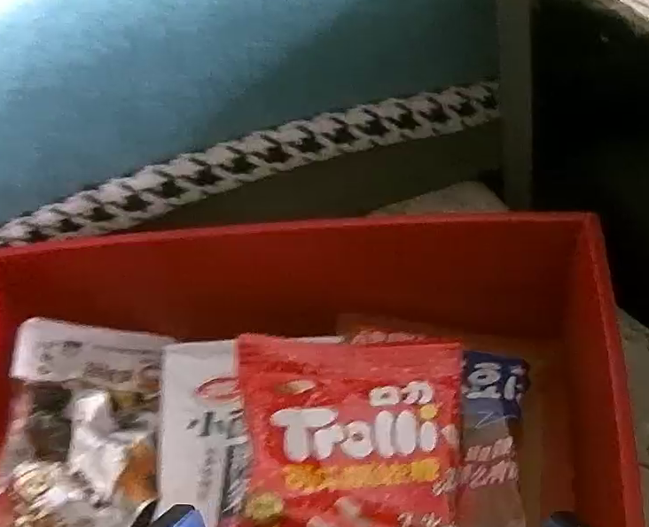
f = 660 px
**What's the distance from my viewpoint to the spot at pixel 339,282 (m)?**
Around 0.267 meters.

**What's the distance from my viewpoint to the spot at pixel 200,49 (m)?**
Around 0.287 meters.

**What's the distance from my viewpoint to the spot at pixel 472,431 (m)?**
Around 0.209 meters.

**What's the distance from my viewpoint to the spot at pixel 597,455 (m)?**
Around 0.182 meters.

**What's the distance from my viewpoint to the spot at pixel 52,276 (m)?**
Around 0.295 meters.

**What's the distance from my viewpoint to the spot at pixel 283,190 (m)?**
Around 0.331 meters.

